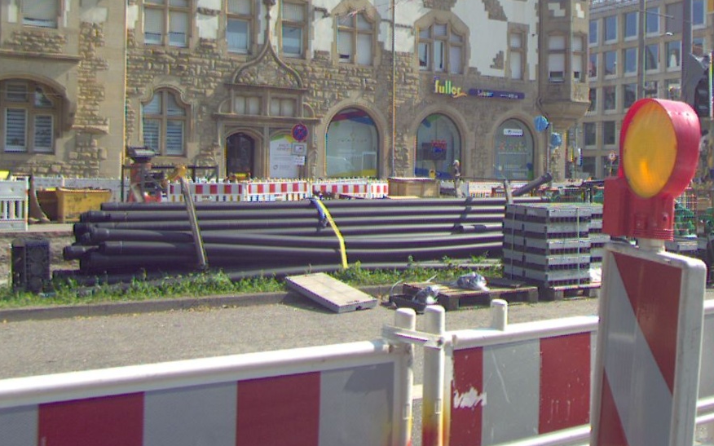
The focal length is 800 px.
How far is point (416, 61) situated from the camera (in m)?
33.4

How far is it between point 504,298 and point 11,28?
20.9 m

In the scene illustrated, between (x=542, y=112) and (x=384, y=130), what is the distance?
341 inches

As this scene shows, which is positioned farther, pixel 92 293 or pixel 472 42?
pixel 472 42

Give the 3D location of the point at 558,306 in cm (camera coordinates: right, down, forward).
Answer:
(195, 77, 783)

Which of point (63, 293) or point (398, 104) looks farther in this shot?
point (398, 104)

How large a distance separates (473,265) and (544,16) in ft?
99.6

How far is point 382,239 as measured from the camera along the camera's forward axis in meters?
9.08

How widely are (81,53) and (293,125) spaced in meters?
7.40

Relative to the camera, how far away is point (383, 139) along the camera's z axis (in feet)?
107

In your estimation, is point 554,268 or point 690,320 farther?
point 554,268

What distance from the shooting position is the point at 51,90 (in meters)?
25.7

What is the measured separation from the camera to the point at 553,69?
36.6 meters

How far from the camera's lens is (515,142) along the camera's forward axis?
36.8 meters

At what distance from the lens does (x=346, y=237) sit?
8.93m

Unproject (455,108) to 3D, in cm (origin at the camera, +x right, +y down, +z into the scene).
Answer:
(422, -474, 3447)

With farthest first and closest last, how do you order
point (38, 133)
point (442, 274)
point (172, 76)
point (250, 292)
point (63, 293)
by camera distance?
point (172, 76), point (38, 133), point (442, 274), point (250, 292), point (63, 293)

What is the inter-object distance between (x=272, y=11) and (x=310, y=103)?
3.65m

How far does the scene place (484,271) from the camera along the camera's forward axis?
866 centimetres

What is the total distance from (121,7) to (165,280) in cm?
2139

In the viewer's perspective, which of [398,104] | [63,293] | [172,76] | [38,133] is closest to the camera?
[63,293]

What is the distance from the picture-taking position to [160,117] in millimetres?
28094

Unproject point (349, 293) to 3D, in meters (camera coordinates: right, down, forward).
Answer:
(-0.08, 0.65, 7.81)
